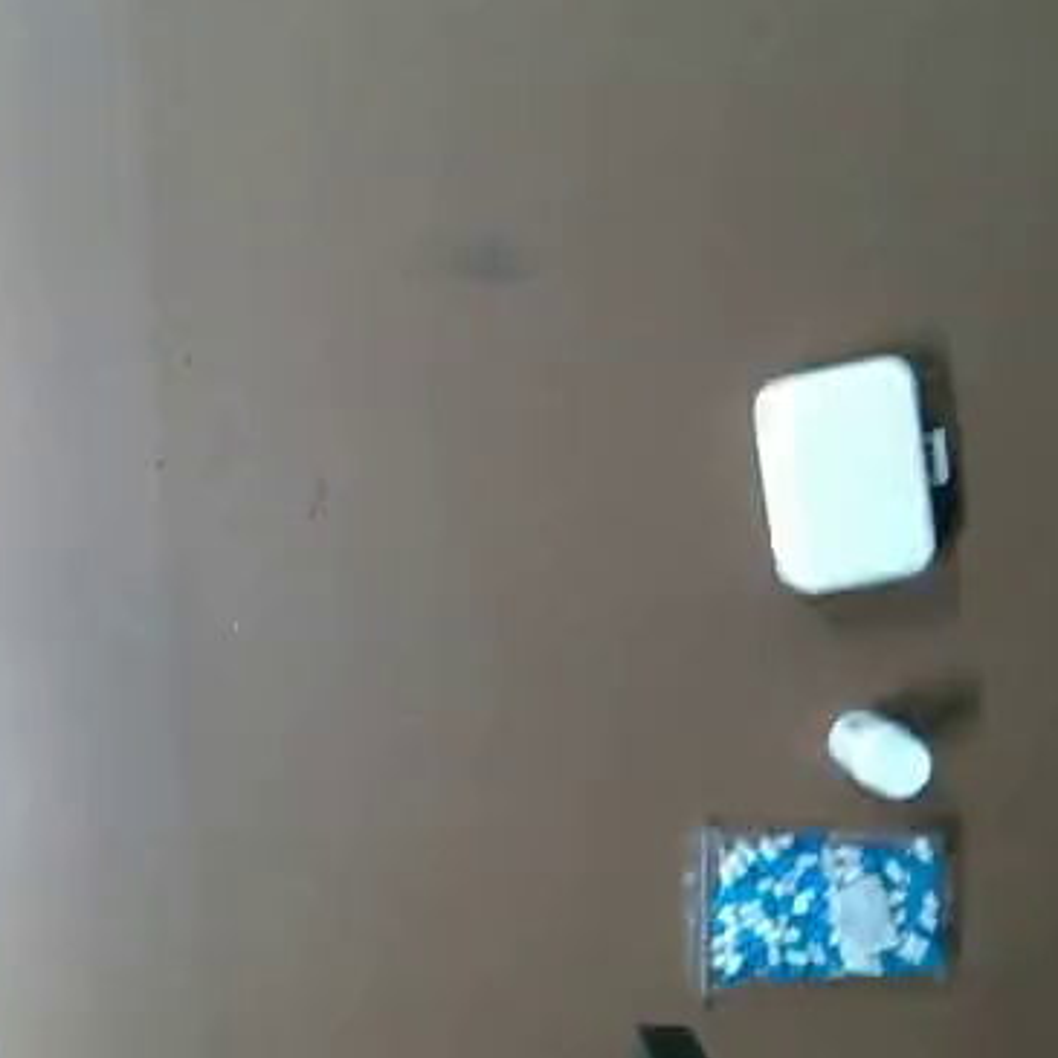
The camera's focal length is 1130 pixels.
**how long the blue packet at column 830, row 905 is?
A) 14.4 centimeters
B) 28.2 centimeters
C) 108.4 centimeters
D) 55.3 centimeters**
A

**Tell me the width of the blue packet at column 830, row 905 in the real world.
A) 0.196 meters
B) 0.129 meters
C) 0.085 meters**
C

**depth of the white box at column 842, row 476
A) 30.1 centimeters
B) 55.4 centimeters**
B

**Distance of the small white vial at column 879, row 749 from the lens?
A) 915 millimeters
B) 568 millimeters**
B

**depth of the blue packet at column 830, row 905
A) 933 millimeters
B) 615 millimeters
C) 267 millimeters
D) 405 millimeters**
B

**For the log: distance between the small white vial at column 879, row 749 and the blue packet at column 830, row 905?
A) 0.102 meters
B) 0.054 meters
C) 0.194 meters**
A

